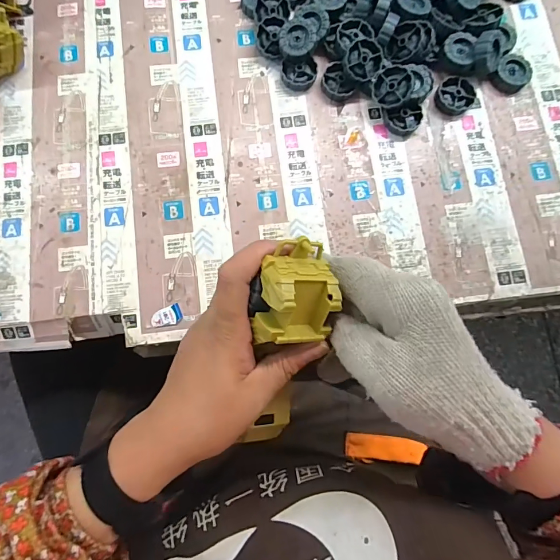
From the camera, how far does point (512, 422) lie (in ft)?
0.76

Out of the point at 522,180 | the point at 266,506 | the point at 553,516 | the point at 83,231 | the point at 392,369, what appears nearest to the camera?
the point at 392,369

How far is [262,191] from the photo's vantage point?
38.5 cm

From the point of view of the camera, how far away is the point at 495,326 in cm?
107.1

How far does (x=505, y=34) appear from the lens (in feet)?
1.38

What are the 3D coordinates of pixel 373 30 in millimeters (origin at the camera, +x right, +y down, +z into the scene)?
(97, -262, 397)

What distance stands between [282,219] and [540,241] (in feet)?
0.85

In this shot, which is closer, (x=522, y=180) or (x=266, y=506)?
(x=266, y=506)

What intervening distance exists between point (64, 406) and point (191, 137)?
35.5cm

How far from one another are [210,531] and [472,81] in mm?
504

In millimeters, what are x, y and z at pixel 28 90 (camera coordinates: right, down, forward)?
(-271, -203, 377)

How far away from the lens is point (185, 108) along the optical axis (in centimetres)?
38.9

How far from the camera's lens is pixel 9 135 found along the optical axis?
0.37m

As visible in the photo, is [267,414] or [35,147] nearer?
[267,414]

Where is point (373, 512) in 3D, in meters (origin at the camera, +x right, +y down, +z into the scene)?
(0.061, 0.155, 0.269)

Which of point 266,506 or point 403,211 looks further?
point 403,211

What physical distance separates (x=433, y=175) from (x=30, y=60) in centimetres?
45.1

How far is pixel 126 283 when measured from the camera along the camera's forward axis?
14.13 inches

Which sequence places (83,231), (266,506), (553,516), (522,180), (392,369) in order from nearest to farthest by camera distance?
1. (392,369)
2. (553,516)
3. (266,506)
4. (83,231)
5. (522,180)

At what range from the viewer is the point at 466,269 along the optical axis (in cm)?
39.4

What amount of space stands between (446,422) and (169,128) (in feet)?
1.16

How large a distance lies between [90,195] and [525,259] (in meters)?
0.44

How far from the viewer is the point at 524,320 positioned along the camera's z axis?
106.3 centimetres
